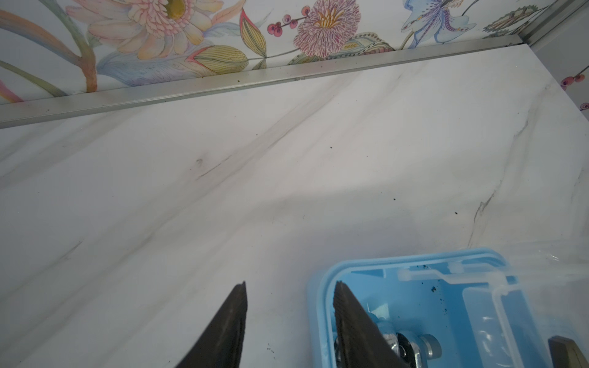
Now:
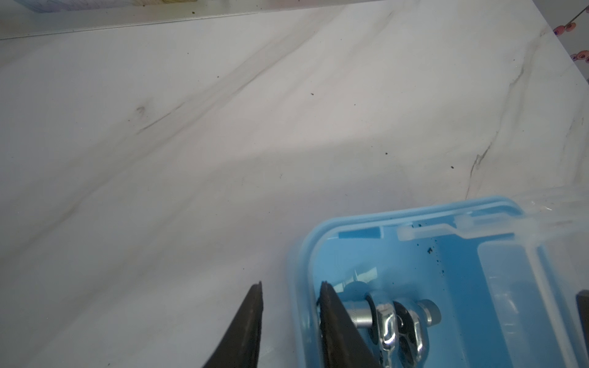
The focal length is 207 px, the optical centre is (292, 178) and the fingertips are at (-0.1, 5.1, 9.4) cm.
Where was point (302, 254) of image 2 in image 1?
[321, 287]
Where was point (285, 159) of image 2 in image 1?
[308, 202]
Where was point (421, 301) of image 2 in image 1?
[423, 335]
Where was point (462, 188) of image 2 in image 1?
[465, 233]
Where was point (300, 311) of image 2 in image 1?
[318, 334]
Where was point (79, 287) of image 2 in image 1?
[150, 299]
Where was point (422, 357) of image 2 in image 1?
out of view
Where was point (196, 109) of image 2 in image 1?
[239, 160]
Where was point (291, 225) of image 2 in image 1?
[312, 260]
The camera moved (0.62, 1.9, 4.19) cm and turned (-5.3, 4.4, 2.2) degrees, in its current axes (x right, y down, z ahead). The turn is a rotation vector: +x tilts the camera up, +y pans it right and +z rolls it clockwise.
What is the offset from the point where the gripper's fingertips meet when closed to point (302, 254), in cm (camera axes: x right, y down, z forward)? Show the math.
Same point in image 1: (321, 287)
Lens distortion: small
With the camera's turn undone = (321, 287) rotated by (5.3, -4.4, -2.2) degrees = (308, 262)
Disparity in y = 262 - 254 = 8 px, too small to triangulate
Estimated depth ≈ 9.5 cm
Right of the camera ≈ 0.5 cm
Down from the camera ≈ 3.3 cm
Offset = (right, down, depth) - fingertips = (0.5, 3.3, 9.5) - (-0.1, 5.1, 9.4) = (0.6, -1.8, 0.1) cm
Between the fingers? maybe
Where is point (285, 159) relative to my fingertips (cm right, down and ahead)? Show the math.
Same point in image 1: (308, 202)
Lens distortion: small, but non-square pixels can throw off triangulation
Estimated depth ≈ 18.0 cm
Right of the camera = (x - centre x) × depth / focal length = (285 - 292) × 18.0 / 207 = -0.6 cm
Down from the camera = (y - centre y) × depth / focal length = (159 - 178) × 18.0 / 207 = -1.7 cm
Offset = (right, down, depth) - fingertips = (-0.6, -1.7, 18.0) - (-0.1, 5.1, 9.4) = (-0.5, -6.8, 8.6) cm
Between the fingers? no
